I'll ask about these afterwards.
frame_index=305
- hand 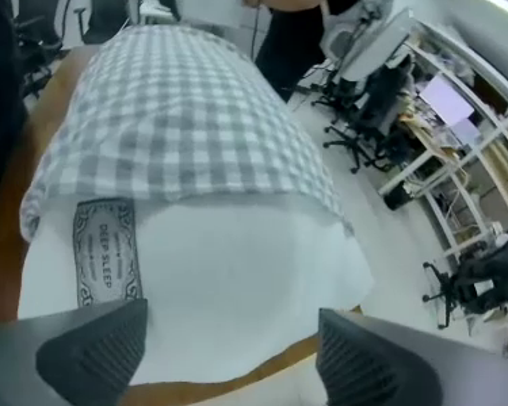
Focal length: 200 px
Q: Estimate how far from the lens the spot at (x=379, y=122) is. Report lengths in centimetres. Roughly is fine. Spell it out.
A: One hundred forty-four centimetres.
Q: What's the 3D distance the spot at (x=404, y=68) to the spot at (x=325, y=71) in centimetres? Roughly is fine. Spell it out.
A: One hundred twenty-six centimetres.
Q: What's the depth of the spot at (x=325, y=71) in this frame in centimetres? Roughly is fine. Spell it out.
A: Two hundred twenty-one centimetres.
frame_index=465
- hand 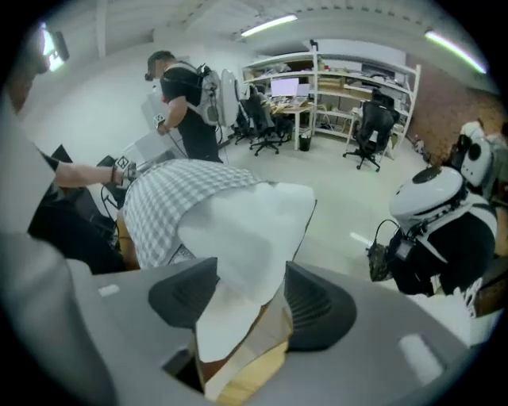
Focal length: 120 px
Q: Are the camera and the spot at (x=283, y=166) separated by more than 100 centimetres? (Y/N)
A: Y.
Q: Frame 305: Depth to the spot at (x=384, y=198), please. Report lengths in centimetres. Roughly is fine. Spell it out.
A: One hundred seventy-three centimetres.
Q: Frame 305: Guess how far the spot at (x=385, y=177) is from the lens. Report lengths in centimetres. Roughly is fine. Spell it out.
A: One hundred ninety-four centimetres.
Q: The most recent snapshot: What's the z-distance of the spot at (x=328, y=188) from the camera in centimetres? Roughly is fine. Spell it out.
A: One hundred twenty-three centimetres.
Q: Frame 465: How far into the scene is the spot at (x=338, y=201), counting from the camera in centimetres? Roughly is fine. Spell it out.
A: One hundred seven centimetres.
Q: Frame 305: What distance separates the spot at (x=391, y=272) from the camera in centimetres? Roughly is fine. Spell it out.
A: One hundred twenty-nine centimetres.
